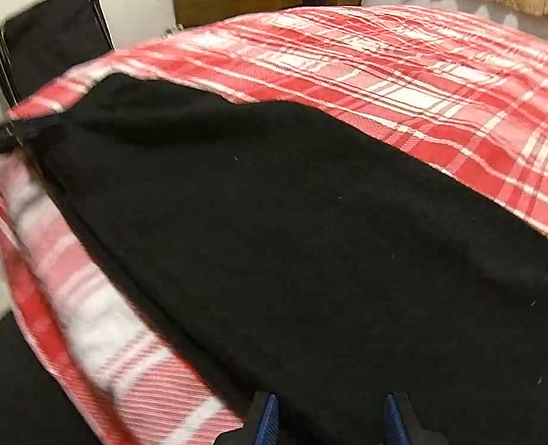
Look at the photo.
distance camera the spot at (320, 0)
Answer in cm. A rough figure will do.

about 211 cm

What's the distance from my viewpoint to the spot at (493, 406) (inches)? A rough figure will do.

about 4 in

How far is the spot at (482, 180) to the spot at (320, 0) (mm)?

about 2402 mm

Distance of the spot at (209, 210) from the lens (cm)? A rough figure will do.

about 20 cm

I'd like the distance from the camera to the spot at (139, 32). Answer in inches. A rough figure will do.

about 74 in

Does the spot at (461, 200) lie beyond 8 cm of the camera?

yep

